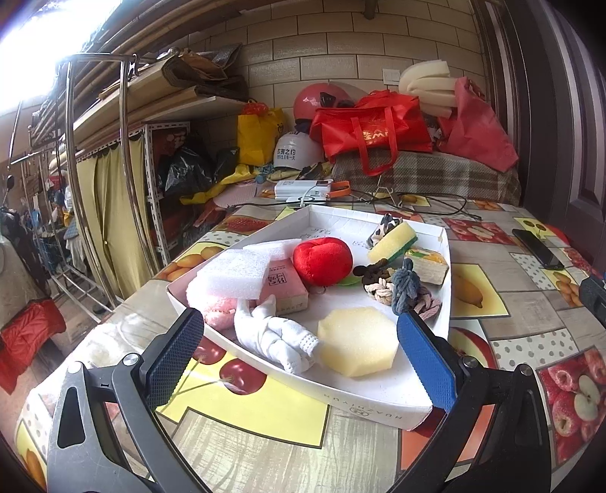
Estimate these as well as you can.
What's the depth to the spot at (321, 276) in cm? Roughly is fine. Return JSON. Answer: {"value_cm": 25}
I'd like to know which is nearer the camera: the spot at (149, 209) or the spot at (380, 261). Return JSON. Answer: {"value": "spot at (380, 261)"}
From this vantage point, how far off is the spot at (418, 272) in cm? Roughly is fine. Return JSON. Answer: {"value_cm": 23}
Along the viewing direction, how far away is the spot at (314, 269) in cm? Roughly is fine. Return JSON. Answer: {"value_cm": 24}
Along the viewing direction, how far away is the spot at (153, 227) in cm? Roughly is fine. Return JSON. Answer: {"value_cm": 90}
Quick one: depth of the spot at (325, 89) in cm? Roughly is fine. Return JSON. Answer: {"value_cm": 74}
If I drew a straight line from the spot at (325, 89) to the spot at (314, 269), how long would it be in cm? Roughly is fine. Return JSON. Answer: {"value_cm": 81}
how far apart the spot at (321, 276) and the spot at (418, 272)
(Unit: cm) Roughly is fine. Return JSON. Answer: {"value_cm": 11}
